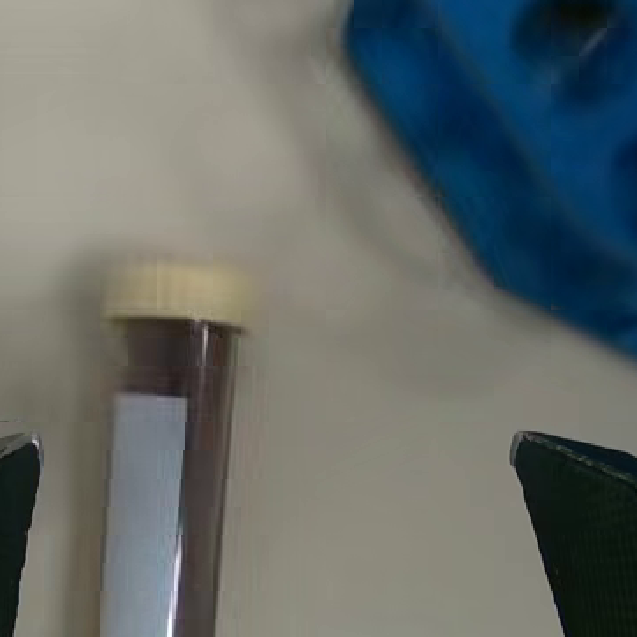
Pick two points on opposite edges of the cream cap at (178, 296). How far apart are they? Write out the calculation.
Real size ≈ 1.2 cm
Edges: (177, 317), (181, 263)
Size in pixels = √((181 − 177)² + (317 − 263)²) = 54 px
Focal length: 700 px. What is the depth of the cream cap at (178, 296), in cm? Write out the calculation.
Distance from the camera = focal length × real size ÷ size in pixels = 700 × 1.2 ÷ 54 = 15.6 cm
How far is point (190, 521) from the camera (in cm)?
15.0
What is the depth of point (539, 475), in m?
0.095
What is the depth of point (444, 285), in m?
0.186
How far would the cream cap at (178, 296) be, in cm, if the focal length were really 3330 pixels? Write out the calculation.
Distance from the camera = focal length × real size ÷ size in pixels = 3330 × 1.2 ÷ 54 = 74.0 cm
